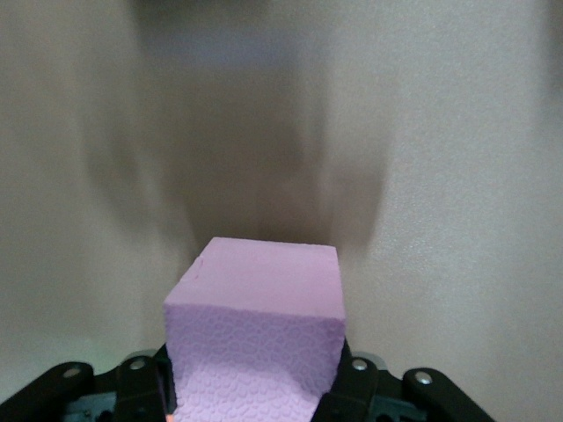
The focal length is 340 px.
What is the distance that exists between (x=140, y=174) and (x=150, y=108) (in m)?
0.034

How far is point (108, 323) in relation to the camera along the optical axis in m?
0.209

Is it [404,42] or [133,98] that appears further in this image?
[133,98]

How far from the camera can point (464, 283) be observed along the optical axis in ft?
0.558

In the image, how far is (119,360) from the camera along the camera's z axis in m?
0.218

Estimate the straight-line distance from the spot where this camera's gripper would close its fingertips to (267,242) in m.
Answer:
0.049

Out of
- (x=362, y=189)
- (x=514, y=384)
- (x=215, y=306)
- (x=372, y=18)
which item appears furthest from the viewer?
(x=514, y=384)

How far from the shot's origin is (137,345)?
0.212m

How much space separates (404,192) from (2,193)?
0.217 m

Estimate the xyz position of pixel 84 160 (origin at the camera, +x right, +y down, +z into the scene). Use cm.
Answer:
(-10.4, -2.8, 17.7)

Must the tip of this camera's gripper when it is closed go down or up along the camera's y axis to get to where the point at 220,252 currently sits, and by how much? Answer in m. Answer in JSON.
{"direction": "up", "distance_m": 0.046}

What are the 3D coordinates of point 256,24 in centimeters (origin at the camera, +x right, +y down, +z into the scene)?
(-1.2, -8.2, 14.6)

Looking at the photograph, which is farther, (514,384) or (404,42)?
(514,384)

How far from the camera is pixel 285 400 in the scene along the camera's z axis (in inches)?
4.60

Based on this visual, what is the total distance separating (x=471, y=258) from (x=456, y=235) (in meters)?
0.014

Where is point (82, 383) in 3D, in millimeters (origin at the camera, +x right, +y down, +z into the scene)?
(-60, 50, 101)

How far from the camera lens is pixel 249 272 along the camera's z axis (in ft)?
0.441

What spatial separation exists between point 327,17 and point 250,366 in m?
0.139

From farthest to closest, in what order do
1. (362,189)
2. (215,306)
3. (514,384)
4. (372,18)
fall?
1. (514,384)
2. (362,189)
3. (372,18)
4. (215,306)

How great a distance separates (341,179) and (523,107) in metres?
0.081

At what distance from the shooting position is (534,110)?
5.58 inches

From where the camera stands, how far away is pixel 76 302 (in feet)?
0.680

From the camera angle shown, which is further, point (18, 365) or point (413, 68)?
point (18, 365)

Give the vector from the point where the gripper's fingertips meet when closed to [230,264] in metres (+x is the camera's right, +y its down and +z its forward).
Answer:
(-0.012, -0.042, -0.025)

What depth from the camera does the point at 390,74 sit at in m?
0.145

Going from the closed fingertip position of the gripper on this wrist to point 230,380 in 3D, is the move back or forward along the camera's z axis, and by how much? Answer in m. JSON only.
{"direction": "back", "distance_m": 0.048}

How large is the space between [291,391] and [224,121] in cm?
11.8
